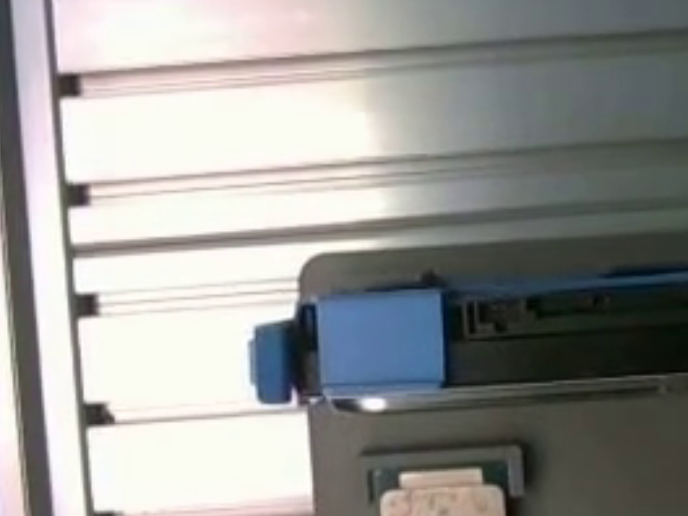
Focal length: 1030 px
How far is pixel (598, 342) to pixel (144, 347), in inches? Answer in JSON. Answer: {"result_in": 8.5}
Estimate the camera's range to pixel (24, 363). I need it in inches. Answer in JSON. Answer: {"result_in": 15.7}
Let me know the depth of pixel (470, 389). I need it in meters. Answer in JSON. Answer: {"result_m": 0.217}
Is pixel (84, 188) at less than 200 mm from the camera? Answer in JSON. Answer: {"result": false}
